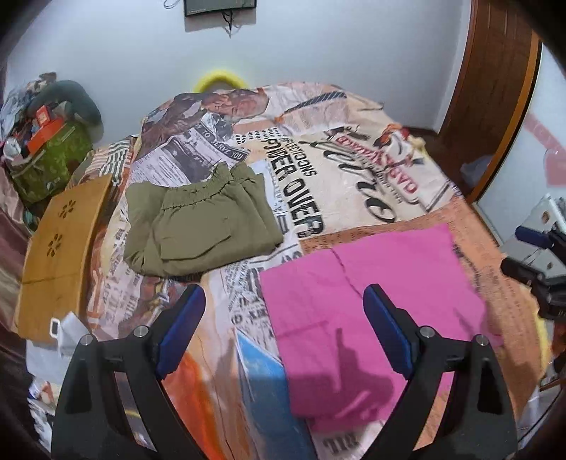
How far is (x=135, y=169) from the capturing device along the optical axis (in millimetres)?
449

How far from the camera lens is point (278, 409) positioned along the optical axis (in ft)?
0.455

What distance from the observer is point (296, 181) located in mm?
370

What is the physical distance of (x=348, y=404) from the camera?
0.127 metres

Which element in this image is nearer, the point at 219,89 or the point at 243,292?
the point at 243,292

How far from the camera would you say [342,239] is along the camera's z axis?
313 mm

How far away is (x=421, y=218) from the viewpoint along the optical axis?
0.359 m

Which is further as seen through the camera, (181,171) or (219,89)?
(219,89)

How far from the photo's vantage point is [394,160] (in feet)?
1.347

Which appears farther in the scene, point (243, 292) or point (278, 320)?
point (243, 292)

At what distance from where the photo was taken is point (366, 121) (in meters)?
0.513

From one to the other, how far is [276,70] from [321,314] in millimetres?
1449

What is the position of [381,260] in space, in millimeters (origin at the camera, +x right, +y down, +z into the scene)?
(123, 41, 254)

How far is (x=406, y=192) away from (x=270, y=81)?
1244mm

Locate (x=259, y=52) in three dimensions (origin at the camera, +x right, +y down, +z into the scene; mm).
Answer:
(-153, -1076, 1012)

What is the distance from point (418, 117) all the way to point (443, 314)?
2228 millimetres

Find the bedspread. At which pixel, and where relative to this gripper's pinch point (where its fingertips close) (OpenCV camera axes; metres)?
(354, 198), offset (0.113, -0.082, 0.205)

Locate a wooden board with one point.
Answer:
(57,254)

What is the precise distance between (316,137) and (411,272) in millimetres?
408
